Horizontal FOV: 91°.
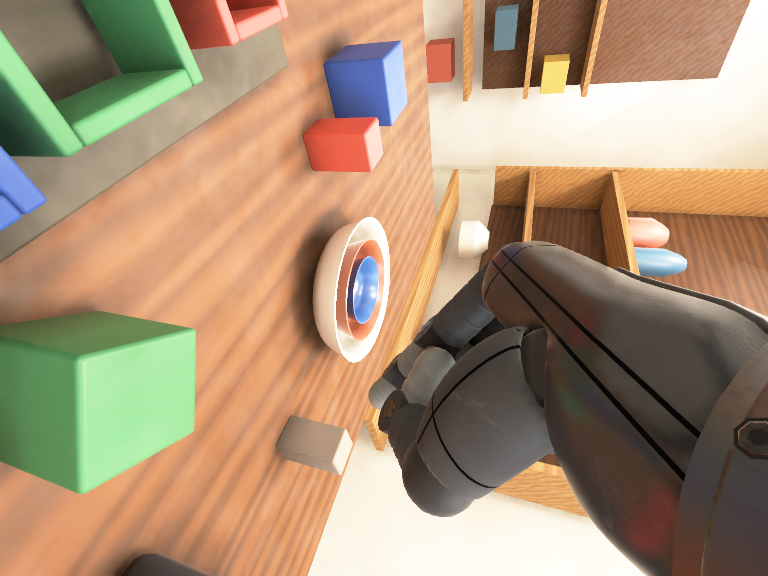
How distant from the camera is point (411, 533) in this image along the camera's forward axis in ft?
4.577

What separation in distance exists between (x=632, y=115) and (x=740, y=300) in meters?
1.443

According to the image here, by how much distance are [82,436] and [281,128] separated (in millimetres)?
311

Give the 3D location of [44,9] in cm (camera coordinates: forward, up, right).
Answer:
(17.2, 12.7, -15.5)

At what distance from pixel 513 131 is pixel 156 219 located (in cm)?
310.0

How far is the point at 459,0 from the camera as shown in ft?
7.957

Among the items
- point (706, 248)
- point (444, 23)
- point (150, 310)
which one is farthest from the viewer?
point (444, 23)

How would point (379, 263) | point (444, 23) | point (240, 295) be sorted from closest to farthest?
point (240, 295) → point (379, 263) → point (444, 23)

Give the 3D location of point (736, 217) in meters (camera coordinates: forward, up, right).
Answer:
(2.275, 0.426, 2.129)

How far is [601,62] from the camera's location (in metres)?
2.326

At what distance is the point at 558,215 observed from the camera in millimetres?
2534

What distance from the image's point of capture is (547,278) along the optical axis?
0.084 metres

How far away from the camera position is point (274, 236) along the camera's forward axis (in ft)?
1.255

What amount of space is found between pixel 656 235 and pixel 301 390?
86.64 inches

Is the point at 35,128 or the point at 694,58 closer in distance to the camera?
the point at 35,128

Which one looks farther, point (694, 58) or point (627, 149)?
point (627, 149)

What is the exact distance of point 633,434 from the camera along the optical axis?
49 mm

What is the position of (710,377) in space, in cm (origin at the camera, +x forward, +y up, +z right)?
(4.7, -1.1, 4.1)

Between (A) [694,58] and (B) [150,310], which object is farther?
(A) [694,58]

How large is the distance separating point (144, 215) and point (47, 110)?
118 millimetres

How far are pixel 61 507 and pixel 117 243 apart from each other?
157mm

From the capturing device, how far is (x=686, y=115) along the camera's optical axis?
249.3cm

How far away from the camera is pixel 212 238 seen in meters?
0.304
